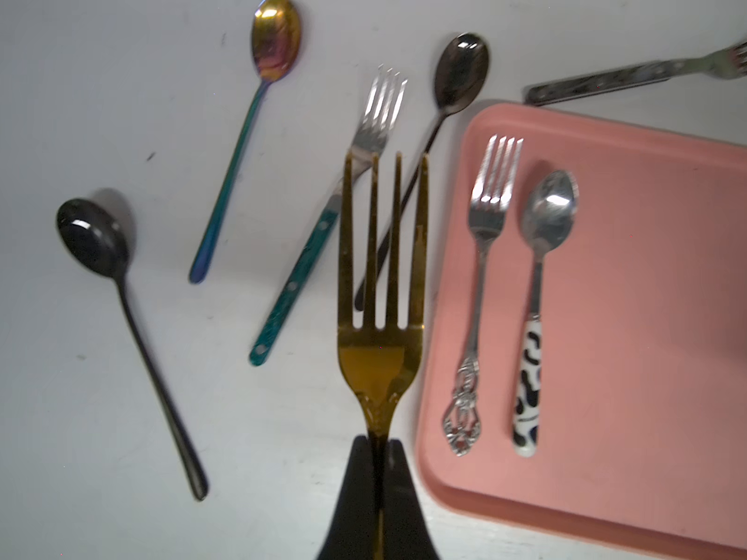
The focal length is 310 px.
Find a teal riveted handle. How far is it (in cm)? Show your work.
Pixel: (318, 238)
Opposite edges: (253, 364), (333, 210)
Size in pixels = √((333 - 253)² + (364 - 210)²) = 174 px
True size ≈ 11.5 cm
Distance = focal length · true size / size in pixels = 310 · 11.5 / 174 = 20.5 cm
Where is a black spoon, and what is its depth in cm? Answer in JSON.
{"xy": [91, 232], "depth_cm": 21.5}
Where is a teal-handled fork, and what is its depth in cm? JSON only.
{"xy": [387, 90], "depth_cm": 25.0}
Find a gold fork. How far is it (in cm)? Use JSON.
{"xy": [381, 354], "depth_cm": 9.3}
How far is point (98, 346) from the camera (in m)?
0.225
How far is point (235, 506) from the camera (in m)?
0.214
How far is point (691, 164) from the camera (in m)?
0.241
